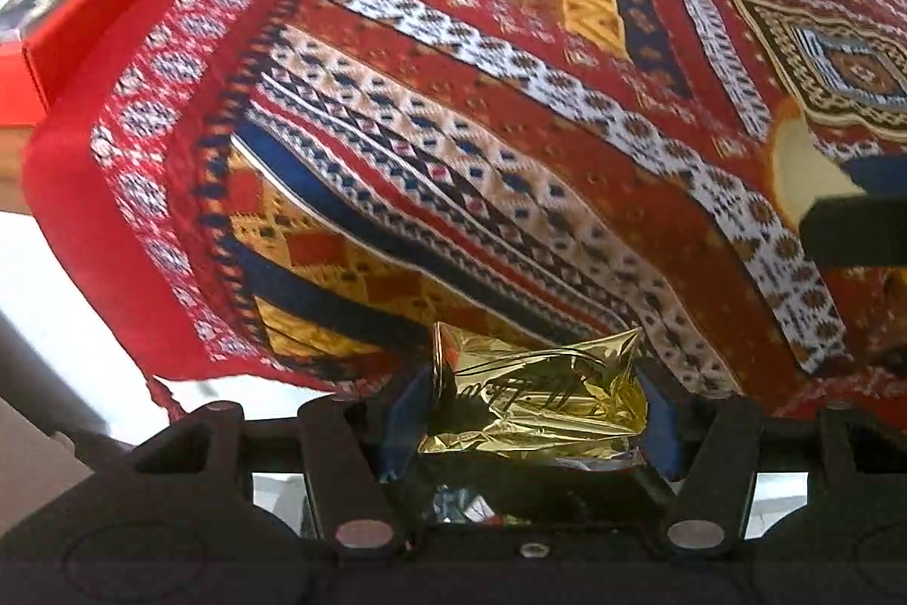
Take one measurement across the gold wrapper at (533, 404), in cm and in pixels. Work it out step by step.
Real span ≈ 2.8 cm
Opposite edges: (532, 458), (535, 350)
Apparent span = √((535 − 532)² + (458 − 350)²) = 108 px
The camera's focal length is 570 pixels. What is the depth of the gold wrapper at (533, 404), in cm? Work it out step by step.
Distance from the camera = focal length × real span ÷ apparent span = 570 × 2.8 ÷ 108 = 14.8 cm
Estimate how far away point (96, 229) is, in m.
0.222
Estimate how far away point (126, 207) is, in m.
0.214
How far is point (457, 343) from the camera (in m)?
0.149
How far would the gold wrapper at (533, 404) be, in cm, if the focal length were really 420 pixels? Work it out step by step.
Distance from the camera = focal length × real span ÷ apparent span = 420 × 2.8 ÷ 108 = 10.9 cm
